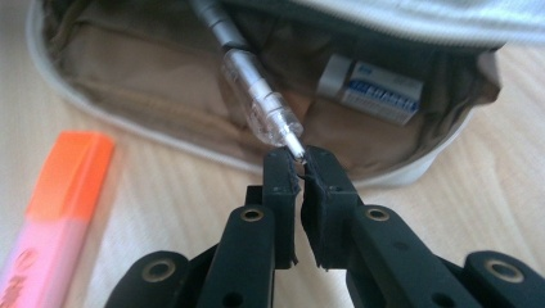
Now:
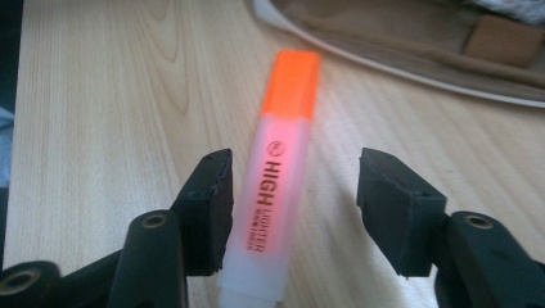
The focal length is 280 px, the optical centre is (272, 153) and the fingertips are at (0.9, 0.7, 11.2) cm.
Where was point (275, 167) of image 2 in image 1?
[19, 284]
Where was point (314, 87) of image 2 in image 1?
[104, 169]
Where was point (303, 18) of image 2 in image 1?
[91, 87]
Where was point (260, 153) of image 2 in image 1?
[8, 267]
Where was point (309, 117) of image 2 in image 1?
[75, 213]
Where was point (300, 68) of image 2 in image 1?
[78, 154]
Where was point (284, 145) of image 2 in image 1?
[37, 253]
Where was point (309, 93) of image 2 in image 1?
[81, 182]
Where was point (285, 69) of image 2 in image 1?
[61, 157]
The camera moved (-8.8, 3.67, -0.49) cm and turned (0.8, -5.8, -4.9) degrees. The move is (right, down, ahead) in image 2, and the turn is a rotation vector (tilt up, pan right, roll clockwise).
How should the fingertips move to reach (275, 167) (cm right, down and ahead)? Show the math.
Same point in image 1: (19, 284)
Lens distortion: small
Corrected for the turn = (19, 284) rotated by (-0.8, 5.8, 4.9) degrees = (56, 259)
Shift in x = 56 - 275 = -219 px
Pixels from centre = 56 - 272 = -216 px
Depth = (focal length * move right - pixels from centre * move ahead) / shift = (280 * (-8.8) - (-216) * (-0.49)) / (-219) = (-2464 - 105.84) / (-219) = -2569.84 / (-219) = 11.7 cm
Right of the camera = (x - centre x) * depth / focal length = (275 - 272) * 11.7 / 280 = 0.1 cm
Down from the camera = (y - centre y) * depth / focal length = (167 - 153) * 11.7 / 280 = 0.6 cm
From the fingertips = (right, down, depth) - fingertips = (0.1, 0.6, 11.7) - (0.9, 0.7, 11.2) = (-0.8, -0.1, 0.5) cm
Is that point where the fingertips would close? yes
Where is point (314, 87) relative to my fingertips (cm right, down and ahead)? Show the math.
Same point in image 1: (104, 169)
Lens distortion: small
Corrected for the turn = (104, 169) rotated by (-0.8, 5.8, 4.9) degrees = (139, 159)
Shift in x = 139 - 314 = -175 px
Pixels from centre = 139 - 272 = -133 px
Depth = (focal length * move right - pixels from centre * move ahead) / shift = (280 * (-8.8) - (-133) * (-0.49)) / (-175) = (-2464 - 65.17) / (-175) = -2529.17 / (-175) = 14.5 cm
Right of the camera = (x - centre x) * depth / focal length = (314 - 272) * 14.5 / 280 = 2.2 cm
Down from the camera = (y - centre y) * depth / focal length = (87 - 153) * 14.5 / 280 = -3.4 cm
From the fingertips = (right, down, depth) - fingertips = (2.2, -3.4, 14.5) - (0.9, 0.7, 11.2) = (1.3, -4.1, 3.3) cm
Is that point where the fingertips would close? no
